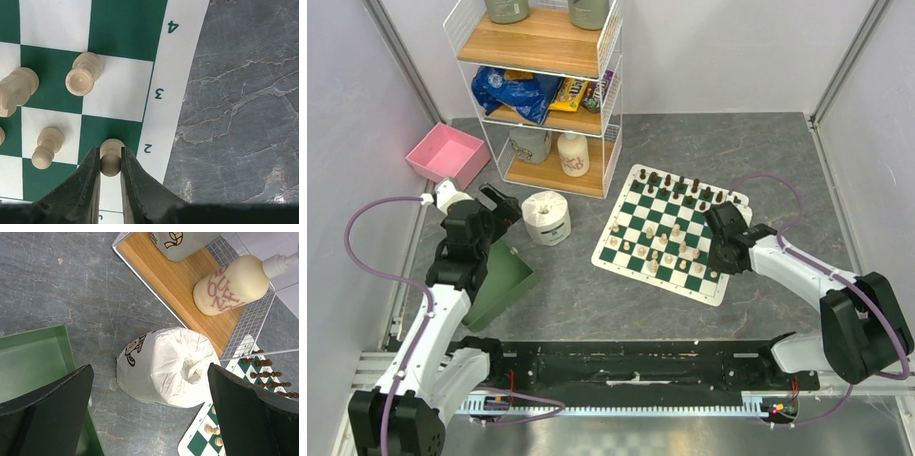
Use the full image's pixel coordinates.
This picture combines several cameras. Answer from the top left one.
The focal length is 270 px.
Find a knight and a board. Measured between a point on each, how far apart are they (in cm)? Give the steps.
Knight: pixel (13, 91), depth ~ 12.6 cm
Board: pixel (126, 17), depth ~ 13.8 cm
Offset across the image ~ 6.7 cm
Depth offset = 13.8 - 12.6 = 1.2 cm
Straight-line distance = sqrt(offset across the image**2 + depth offset**2) = sqrt(6.7**2 + 1.2**2) = 6.8 cm
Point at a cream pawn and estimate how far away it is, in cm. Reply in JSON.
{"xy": [111, 148], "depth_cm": 15.1}
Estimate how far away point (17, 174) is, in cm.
18.5
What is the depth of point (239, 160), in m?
0.174
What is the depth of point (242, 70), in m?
0.149
